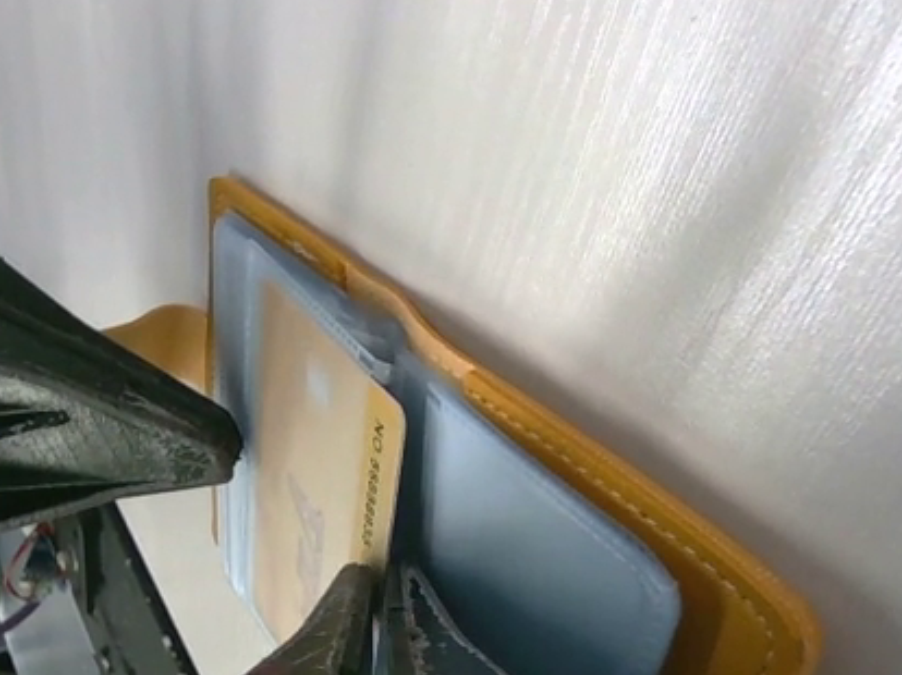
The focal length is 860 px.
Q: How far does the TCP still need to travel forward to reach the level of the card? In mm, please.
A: about 21 mm
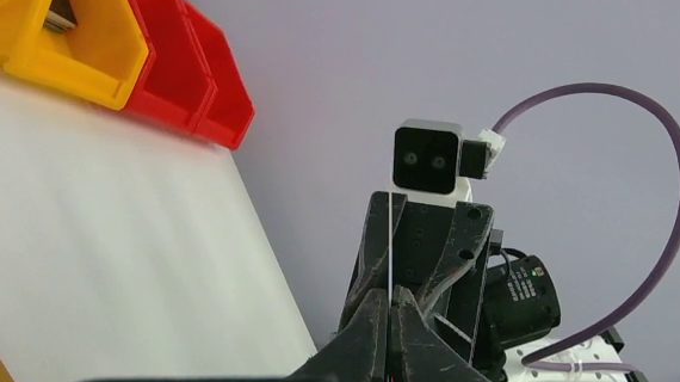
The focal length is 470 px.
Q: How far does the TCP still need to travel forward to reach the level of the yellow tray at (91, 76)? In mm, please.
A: about 302 mm
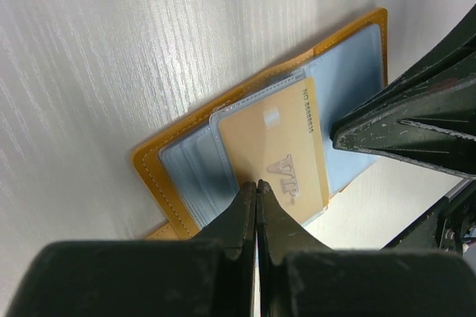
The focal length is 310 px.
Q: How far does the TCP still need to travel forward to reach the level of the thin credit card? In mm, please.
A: about 20 mm
